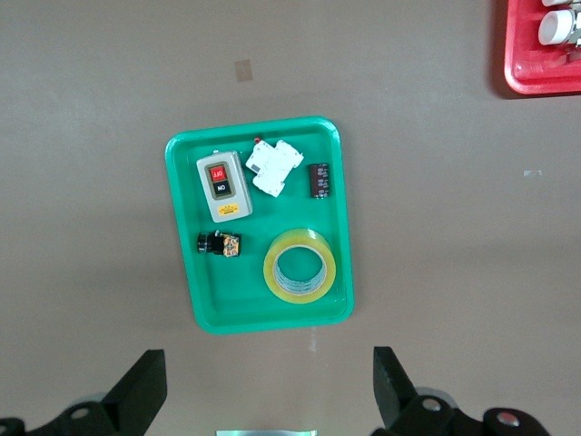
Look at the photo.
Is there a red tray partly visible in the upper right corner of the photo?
Yes, it is partly visible.
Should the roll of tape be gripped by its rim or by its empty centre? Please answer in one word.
Rim
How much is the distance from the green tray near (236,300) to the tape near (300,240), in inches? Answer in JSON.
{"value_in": 6.7}
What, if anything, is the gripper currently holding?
Nothing
